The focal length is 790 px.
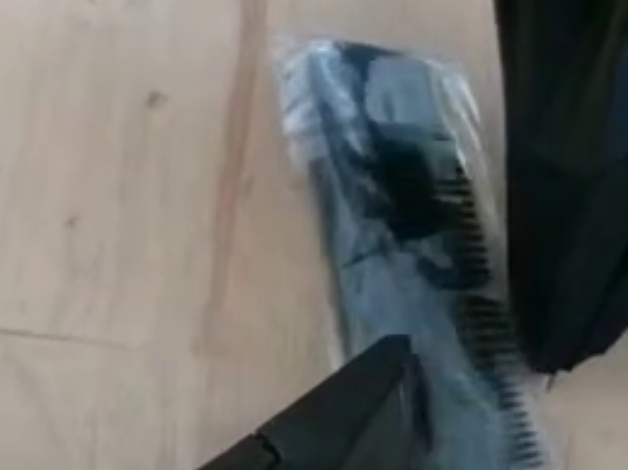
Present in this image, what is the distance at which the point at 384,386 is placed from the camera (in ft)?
0.291

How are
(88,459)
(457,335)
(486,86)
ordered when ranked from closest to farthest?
(88,459) < (457,335) < (486,86)

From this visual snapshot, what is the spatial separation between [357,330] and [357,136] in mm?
36

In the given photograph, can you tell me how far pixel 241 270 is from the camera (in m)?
0.126

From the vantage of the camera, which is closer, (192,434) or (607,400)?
(192,434)

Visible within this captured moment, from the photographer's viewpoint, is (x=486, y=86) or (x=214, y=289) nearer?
(x=214, y=289)

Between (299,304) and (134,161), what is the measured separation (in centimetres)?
3.4

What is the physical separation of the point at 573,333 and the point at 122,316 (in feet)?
0.216

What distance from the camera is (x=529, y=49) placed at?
0.122 meters

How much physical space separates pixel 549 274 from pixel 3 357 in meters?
0.076

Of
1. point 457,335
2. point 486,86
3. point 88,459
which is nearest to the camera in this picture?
point 88,459

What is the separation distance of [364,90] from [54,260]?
0.201ft

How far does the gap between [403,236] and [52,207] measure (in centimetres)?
5.4

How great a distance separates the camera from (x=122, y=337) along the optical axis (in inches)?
4.55

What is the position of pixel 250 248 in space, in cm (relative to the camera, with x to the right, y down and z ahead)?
(-0.9, 0.2, 12.8)

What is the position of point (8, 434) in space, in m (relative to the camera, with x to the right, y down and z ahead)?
(-0.037, 0.025, 0.106)

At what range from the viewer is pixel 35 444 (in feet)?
0.348

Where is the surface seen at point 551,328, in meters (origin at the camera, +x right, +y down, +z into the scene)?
(0.036, 0.014, 0.116)

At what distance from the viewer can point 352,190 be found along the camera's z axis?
0.447 feet

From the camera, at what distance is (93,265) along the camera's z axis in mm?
120

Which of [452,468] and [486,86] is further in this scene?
[486,86]

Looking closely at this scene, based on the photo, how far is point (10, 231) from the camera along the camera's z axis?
0.119 m

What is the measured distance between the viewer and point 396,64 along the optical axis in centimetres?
15.3
